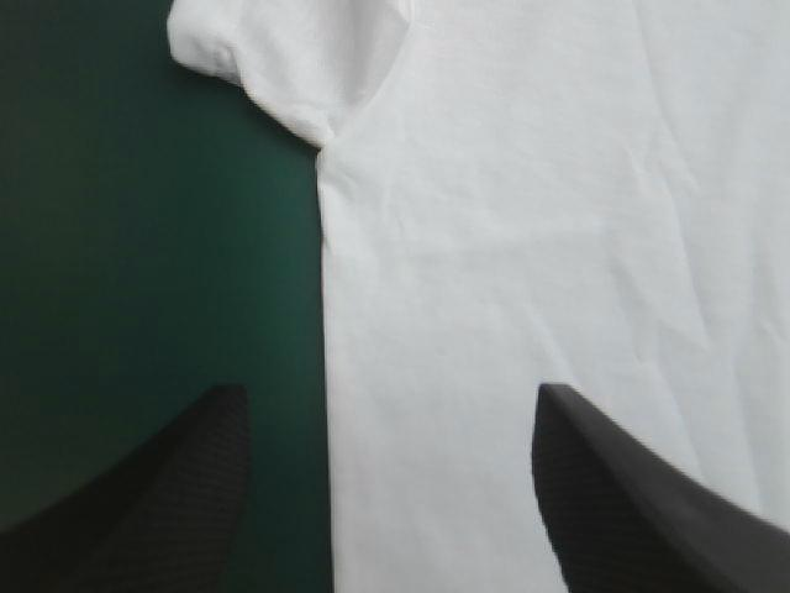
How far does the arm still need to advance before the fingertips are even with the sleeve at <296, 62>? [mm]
~123 millimeters.

